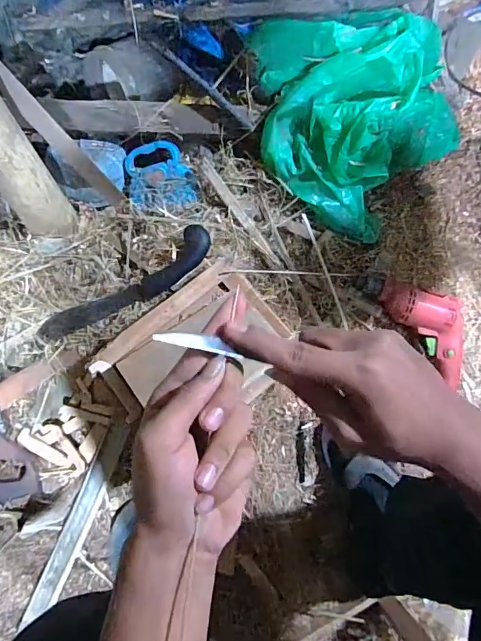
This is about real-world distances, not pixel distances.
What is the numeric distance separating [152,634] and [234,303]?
7.44 inches

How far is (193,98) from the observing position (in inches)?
31.50

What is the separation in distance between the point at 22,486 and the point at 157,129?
64.1 cm

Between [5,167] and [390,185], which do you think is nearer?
[5,167]

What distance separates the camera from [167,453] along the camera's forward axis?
9.65 inches

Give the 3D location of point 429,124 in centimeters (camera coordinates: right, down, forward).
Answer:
(32.5, -34.0, 74.5)

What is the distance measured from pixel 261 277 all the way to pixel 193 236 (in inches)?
6.16

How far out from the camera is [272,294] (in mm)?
792

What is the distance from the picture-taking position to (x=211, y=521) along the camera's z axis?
0.260 metres

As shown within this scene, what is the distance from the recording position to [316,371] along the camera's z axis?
26.5cm

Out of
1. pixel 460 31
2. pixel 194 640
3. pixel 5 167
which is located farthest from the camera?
pixel 460 31

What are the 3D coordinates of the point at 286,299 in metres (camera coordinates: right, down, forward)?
(0.083, -0.041, 0.797)

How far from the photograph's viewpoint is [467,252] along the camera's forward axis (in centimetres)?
82.5

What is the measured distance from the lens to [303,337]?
0.306 meters

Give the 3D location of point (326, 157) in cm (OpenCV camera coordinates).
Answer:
(14.4, -27.7, 73.1)

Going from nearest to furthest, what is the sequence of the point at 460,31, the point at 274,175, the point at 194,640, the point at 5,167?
the point at 194,640, the point at 5,167, the point at 274,175, the point at 460,31

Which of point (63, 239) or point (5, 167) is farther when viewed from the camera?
point (63, 239)

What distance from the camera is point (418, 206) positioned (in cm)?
83.8

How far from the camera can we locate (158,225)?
760mm

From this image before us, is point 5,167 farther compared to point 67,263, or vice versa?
point 67,263

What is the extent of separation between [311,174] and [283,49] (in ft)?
0.682

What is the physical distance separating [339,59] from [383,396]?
2.005ft

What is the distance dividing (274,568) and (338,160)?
2.228 feet
